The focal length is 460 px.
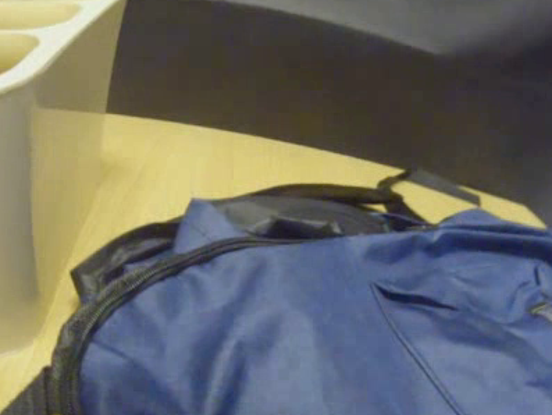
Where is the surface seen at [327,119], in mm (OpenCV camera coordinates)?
(70, -138, 610)

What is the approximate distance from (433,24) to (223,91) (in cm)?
29.2

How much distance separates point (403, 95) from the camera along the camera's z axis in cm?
58.4

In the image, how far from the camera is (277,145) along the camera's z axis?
1.988 ft

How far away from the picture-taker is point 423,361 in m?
0.202

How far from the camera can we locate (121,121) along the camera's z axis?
58.4 centimetres

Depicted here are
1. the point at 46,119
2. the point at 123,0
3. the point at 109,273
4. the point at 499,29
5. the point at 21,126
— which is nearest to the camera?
the point at 21,126

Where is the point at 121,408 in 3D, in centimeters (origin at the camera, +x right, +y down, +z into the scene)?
(-5.6, 8.1, 14.5)

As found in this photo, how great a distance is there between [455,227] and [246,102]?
1.228 feet

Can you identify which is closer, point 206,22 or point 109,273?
point 109,273

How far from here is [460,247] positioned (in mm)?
305

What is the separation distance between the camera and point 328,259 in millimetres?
247

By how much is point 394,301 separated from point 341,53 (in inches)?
16.71

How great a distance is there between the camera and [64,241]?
10.38 inches

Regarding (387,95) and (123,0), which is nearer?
(123,0)

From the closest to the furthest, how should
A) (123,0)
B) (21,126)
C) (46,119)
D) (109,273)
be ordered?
(21,126), (46,119), (109,273), (123,0)

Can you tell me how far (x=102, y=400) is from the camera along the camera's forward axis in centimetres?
14.7

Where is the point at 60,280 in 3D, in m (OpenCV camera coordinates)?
(-0.129, 0.044, 0.251)

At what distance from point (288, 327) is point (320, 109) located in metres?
0.460

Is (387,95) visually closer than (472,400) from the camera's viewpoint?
No

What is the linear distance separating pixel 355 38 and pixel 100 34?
0.371 m

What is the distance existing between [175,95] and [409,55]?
12.10 inches

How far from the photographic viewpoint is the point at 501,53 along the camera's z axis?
53.8 centimetres
